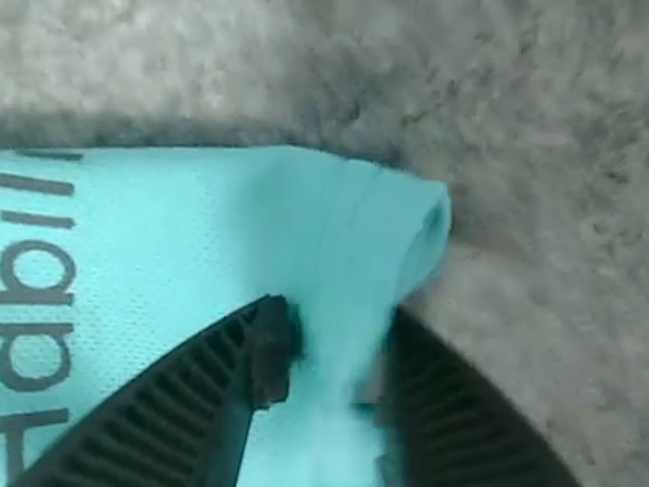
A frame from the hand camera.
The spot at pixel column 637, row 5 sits 0.11 m from the camera.
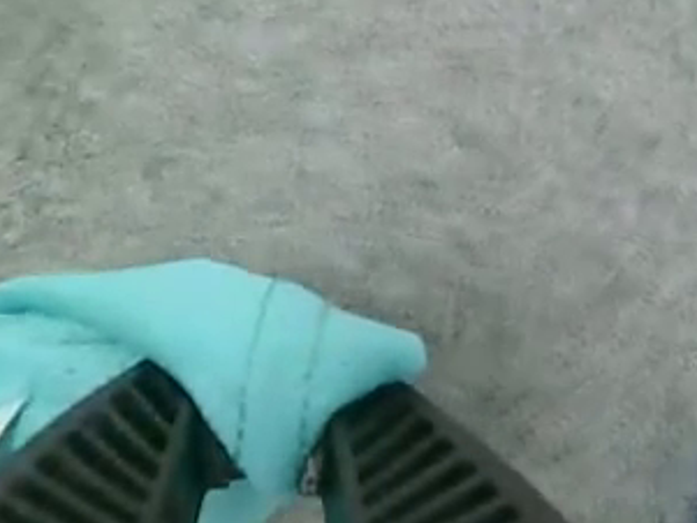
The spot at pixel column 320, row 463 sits 0.12 m from the camera.
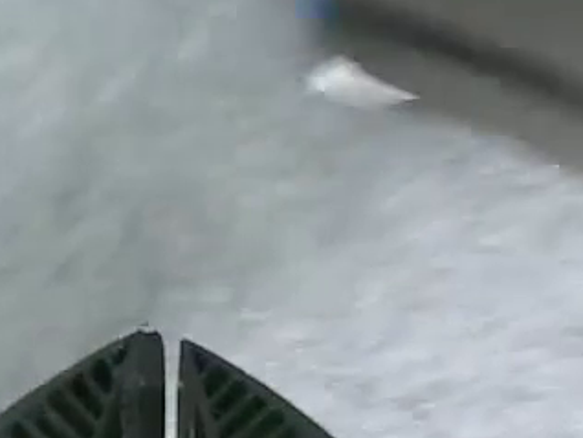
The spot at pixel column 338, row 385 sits 0.25 m from the camera.
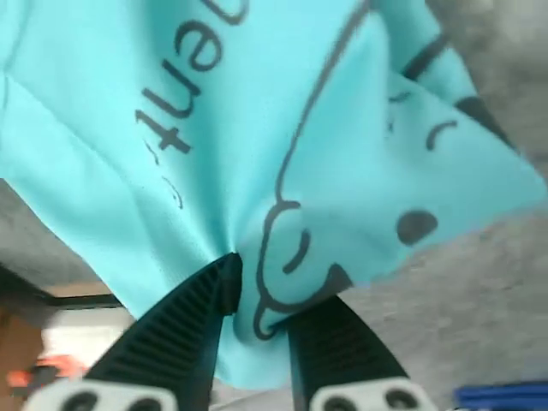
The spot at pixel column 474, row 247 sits 0.17 m from the camera.
